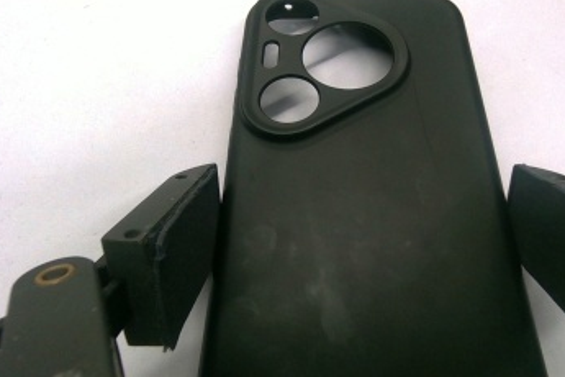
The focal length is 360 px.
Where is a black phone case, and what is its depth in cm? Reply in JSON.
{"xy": [370, 284], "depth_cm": 7.7}
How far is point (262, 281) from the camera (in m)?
0.078
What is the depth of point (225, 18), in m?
0.140
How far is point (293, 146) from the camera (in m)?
0.096
